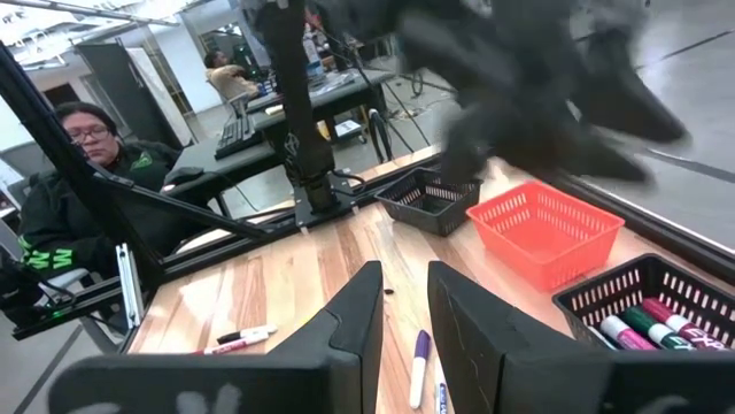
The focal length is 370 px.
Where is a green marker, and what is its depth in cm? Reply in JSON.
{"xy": [639, 320], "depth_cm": 34.2}
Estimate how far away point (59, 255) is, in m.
1.103
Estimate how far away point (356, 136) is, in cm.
360.4
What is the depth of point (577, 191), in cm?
55.1
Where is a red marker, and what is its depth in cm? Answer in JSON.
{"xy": [678, 322], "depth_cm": 32.5}
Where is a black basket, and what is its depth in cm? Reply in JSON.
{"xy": [647, 277], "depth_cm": 35.7}
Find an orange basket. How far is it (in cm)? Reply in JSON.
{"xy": [547, 234], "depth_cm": 50.5}
